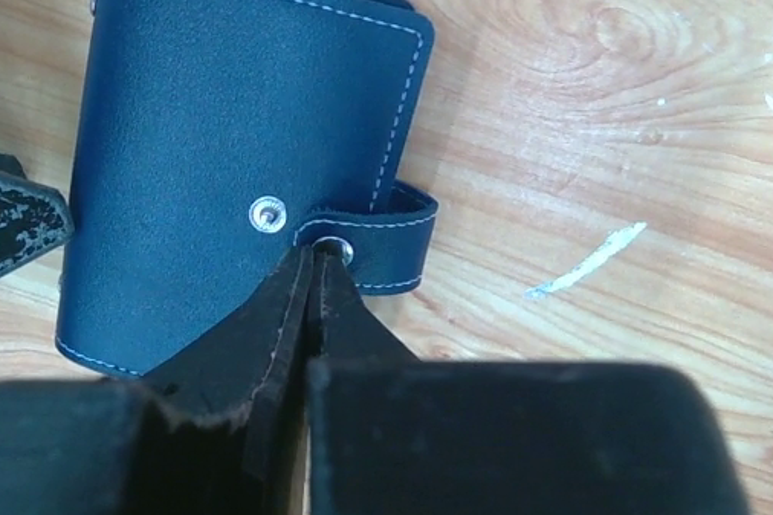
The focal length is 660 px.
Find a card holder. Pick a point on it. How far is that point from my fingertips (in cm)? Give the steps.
Where the fingertips would meet: at (313, 265), depth ≈ 14.9 cm
Card holder: at (258, 63), depth ≈ 14.1 cm
Forward = object depth - fingertip depth = 14.1 - 14.9 = -0.8 cm
Right of the fingertips ≈ -1.2 cm
Down from the fingertips ≈ -4.4 cm
Total distance = √(forward² + right² + down²) = √((-0.8)² + (-1.2)² + (-4.4)²) = 4.6 cm
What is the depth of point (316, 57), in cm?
14.0
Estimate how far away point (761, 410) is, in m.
0.171
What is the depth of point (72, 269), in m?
0.164
